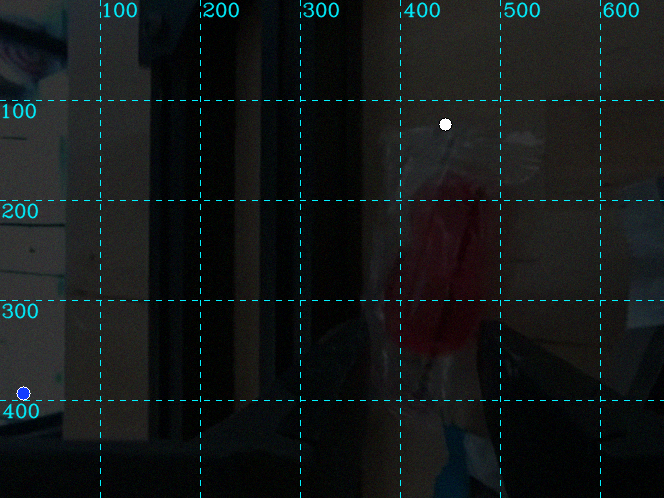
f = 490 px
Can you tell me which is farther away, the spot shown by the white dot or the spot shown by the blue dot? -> the spot shown by the blue dot
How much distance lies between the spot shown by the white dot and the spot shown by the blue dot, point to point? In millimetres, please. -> approx. 2699 mm
